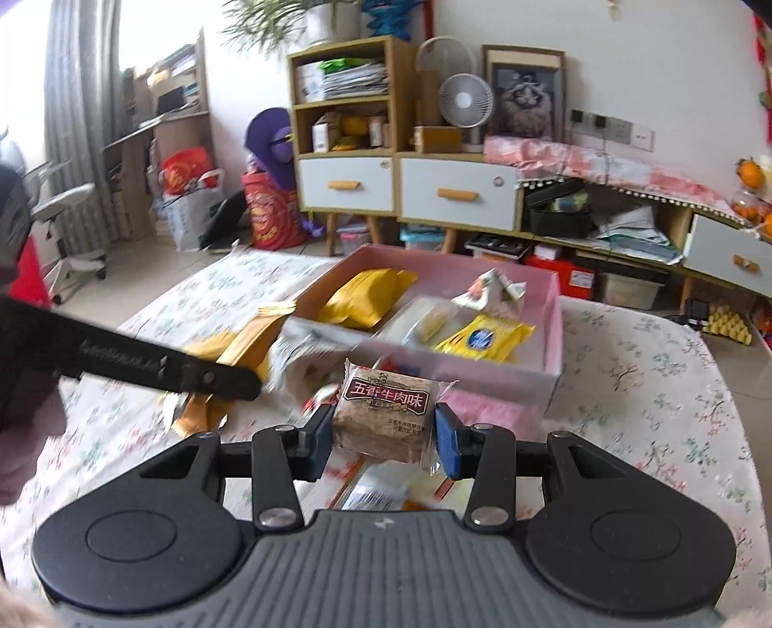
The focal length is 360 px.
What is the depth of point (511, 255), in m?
1.03
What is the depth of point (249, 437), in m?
0.27
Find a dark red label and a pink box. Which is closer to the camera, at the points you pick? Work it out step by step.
Dark red label: pixel (360, 389), depth ≈ 13.1 cm
Pink box: pixel (443, 276), depth ≈ 44.1 cm
Compare the depths: 13.1 < 44.1
Closer to the camera: dark red label
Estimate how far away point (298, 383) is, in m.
0.27
